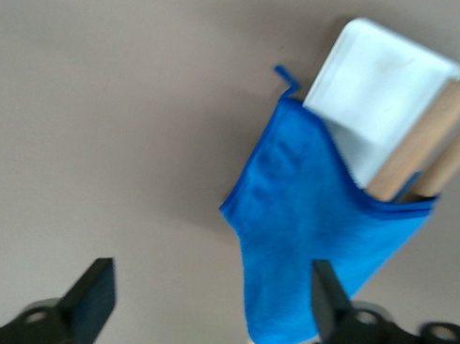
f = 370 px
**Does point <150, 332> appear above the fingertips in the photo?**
No.

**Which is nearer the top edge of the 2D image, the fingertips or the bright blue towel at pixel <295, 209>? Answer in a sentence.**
The bright blue towel at pixel <295, 209> is closer to the top edge than the fingertips.

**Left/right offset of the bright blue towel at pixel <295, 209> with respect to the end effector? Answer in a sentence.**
To be in line with the bright blue towel at pixel <295, 209>, the fingertips should slide 5.8 centimeters right.

